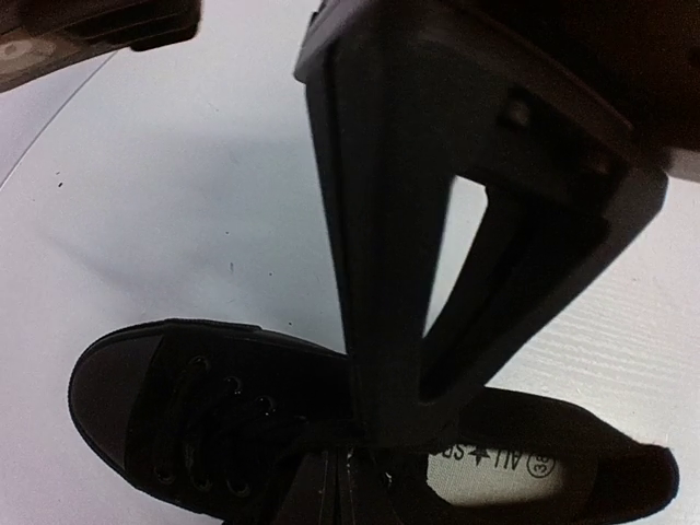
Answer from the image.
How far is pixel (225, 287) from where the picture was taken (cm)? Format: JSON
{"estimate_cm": 20.0}
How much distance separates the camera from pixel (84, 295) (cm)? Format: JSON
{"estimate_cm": 20.8}
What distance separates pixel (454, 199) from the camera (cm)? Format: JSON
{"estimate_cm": 20.9}
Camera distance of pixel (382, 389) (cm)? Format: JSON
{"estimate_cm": 6.6}
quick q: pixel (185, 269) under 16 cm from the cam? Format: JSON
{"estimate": false}
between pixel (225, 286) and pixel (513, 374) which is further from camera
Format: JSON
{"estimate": "pixel (225, 286)"}
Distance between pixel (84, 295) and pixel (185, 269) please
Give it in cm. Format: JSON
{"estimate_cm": 8.2}
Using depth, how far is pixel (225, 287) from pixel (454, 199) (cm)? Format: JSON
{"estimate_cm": 14.0}
